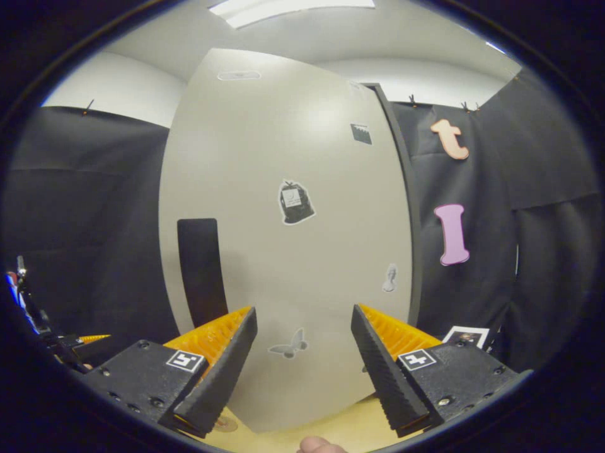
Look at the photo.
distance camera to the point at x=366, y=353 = 100 mm
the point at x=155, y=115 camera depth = 694 mm
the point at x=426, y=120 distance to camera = 836 mm
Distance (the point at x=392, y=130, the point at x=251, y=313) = 414 mm
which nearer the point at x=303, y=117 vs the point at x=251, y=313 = The point at x=251, y=313
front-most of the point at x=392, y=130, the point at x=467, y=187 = The point at x=392, y=130
